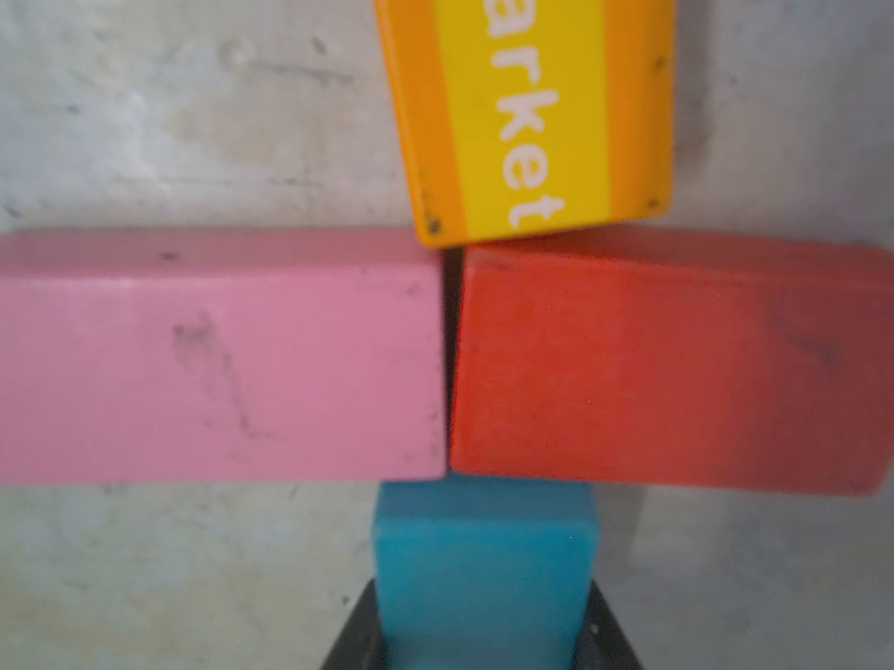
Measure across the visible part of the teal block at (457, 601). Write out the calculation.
True span ≈ 2.9 cm
Edge pixels: (378, 601), (586, 601)
Apparent span = 586 - 378 = 208 px
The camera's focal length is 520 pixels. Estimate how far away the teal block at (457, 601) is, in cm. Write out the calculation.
Distance from the camera = focal length · true span / apparent span = 520 · 2.9 / 208 = 7.2 cm
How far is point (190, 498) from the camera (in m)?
0.090
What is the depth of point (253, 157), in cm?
6.7
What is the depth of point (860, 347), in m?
0.063
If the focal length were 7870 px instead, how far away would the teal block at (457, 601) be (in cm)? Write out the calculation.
Distance from the camera = focal length · true span / apparent span = 7870 · 2.9 / 208 = 109.7 cm
